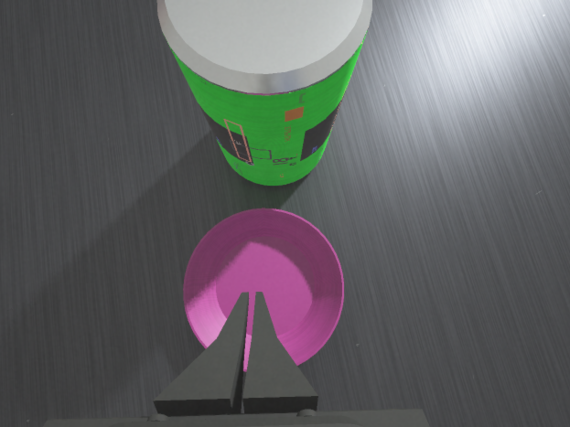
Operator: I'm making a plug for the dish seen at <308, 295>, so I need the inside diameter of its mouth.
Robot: approx. 3.7 inches
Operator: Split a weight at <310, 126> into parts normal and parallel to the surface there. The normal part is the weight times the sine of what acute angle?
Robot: approx. 0°
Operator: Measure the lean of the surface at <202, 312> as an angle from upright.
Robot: approx. 46°
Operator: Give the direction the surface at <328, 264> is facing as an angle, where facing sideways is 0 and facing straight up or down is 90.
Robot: approx. 45°
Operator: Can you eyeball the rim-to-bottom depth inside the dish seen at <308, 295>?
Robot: approx. 0.6 inches
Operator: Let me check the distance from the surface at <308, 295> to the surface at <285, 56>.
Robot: approx. 5.4 inches
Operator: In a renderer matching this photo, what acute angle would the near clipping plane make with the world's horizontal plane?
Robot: approx. 11°
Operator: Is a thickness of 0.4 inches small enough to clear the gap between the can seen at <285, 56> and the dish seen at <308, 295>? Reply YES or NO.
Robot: YES
